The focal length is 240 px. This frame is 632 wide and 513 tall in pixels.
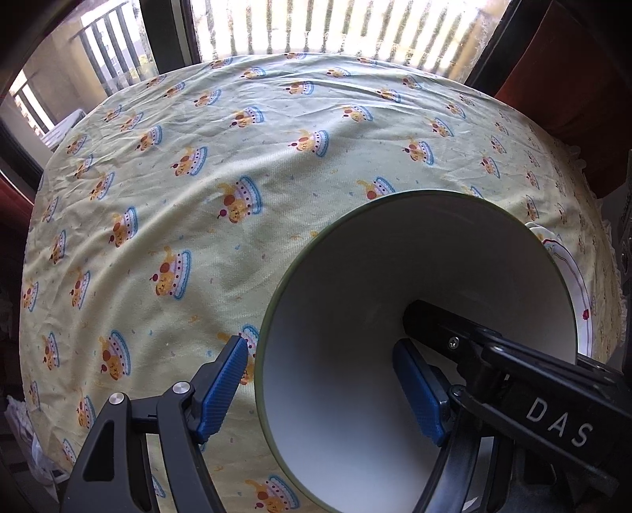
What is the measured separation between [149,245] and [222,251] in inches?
2.63

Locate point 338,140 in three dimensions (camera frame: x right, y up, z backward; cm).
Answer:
(1.9, 12.9, -20.6)

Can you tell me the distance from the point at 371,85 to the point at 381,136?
0.120 metres

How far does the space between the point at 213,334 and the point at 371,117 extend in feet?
0.861

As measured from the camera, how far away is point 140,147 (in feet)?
0.620

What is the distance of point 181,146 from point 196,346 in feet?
0.634

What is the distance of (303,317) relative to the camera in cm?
8.5

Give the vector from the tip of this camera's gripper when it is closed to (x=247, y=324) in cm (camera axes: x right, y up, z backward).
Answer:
(-4.8, 0.2, -2.7)

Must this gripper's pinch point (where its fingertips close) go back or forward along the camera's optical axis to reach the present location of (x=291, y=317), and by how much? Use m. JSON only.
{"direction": "back", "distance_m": 0.051}

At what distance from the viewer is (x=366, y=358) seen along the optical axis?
11.0 centimetres

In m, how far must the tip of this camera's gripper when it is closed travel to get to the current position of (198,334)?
0.086

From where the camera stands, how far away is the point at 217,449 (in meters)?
0.130

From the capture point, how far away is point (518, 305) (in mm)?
93

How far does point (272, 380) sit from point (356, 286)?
0.050 meters

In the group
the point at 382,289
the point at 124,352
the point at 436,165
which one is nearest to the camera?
the point at 382,289

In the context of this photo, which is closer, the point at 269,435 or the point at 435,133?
the point at 269,435

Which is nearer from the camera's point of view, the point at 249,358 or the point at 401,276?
the point at 401,276

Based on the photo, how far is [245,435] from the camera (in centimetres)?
13.6

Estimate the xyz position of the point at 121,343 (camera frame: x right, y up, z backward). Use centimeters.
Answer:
(-15.5, -5.3, -13.9)

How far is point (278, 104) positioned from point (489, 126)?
0.339 metres

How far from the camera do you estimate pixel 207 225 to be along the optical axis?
0.170m

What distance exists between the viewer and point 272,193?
0.181 meters

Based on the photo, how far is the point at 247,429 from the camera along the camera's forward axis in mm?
137

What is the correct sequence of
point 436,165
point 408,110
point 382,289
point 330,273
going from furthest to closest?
point 408,110 → point 436,165 → point 382,289 → point 330,273

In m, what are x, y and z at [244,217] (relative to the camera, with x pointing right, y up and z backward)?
(-0.056, 0.044, -0.174)

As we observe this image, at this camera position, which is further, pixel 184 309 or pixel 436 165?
pixel 436 165

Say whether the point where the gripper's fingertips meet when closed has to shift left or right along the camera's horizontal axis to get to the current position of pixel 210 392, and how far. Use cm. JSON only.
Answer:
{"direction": "left", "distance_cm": 3.7}
